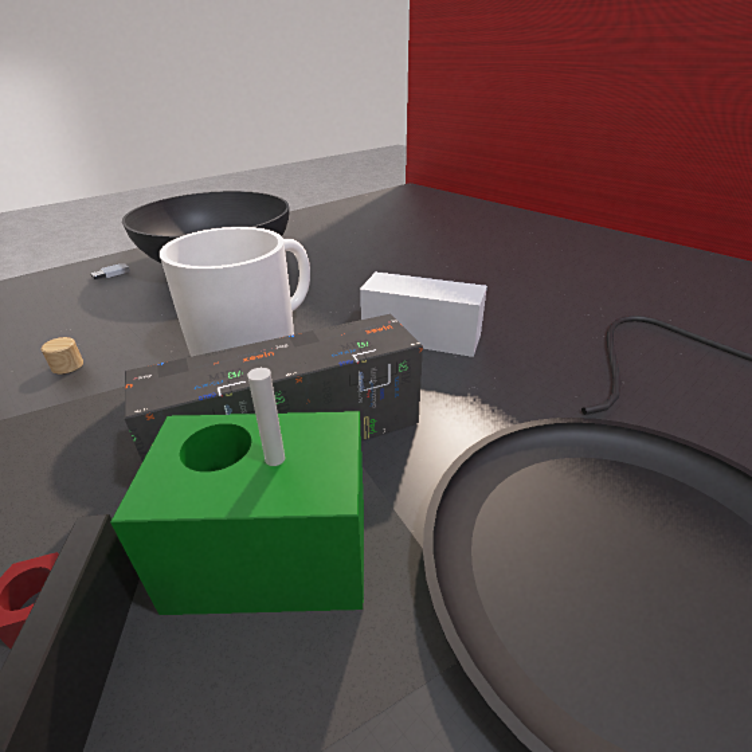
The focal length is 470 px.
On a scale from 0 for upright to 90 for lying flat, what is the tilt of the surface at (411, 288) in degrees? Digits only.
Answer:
90
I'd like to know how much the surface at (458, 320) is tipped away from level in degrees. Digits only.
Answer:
90
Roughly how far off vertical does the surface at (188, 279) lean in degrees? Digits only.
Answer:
0
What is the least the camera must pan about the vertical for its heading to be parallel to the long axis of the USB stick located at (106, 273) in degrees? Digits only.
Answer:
48
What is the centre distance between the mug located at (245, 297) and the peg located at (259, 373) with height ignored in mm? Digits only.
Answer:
206
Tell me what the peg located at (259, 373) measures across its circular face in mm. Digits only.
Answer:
8
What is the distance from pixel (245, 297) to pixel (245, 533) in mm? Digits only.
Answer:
191
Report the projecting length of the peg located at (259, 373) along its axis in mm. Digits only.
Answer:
45
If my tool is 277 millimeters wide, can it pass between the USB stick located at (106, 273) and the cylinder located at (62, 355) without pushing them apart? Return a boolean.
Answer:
False
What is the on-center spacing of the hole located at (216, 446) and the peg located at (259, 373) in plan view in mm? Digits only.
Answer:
29
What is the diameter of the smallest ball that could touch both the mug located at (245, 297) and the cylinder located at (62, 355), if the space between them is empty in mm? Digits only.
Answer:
89
